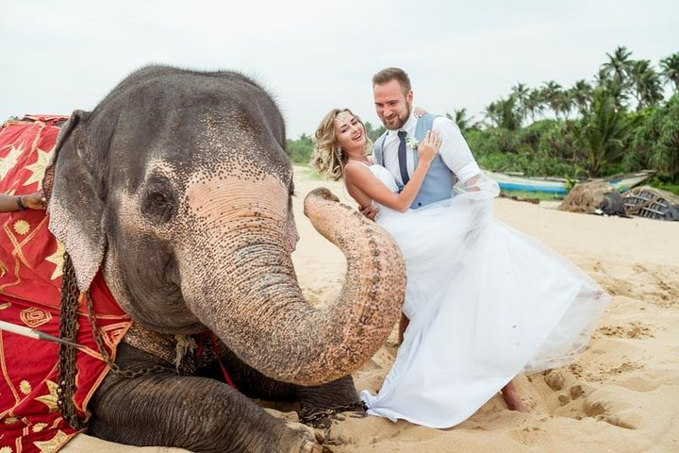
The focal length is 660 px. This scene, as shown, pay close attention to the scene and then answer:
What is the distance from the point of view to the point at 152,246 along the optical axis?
2605mm

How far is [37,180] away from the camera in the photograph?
11.0 ft

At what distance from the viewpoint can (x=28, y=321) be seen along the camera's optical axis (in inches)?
127

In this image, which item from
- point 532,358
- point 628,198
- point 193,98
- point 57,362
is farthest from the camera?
point 628,198

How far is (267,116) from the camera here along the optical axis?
9.83 ft

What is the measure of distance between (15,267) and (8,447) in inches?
33.2

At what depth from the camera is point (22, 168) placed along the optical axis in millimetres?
3404

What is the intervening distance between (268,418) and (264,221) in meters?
1.02

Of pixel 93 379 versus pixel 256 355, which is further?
pixel 93 379

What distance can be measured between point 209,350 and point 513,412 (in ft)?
5.35

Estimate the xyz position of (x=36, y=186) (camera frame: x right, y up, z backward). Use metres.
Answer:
(-1.53, 0.20, -3.32)

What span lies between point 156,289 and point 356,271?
113 cm

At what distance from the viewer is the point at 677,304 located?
19.7ft

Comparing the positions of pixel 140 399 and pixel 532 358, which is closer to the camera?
pixel 140 399

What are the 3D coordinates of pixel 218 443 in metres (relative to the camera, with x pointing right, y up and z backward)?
(-0.52, -0.93, -2.82)

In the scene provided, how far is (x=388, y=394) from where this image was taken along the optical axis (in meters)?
3.46

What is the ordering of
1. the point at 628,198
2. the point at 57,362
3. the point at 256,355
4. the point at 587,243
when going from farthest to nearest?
the point at 628,198 → the point at 587,243 → the point at 57,362 → the point at 256,355

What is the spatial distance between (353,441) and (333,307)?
1372mm

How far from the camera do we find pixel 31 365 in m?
3.22

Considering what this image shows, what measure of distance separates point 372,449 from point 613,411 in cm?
124

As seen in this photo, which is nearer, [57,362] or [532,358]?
[57,362]

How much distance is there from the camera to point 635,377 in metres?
3.72

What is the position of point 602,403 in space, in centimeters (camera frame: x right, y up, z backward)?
(135, -91, -339)
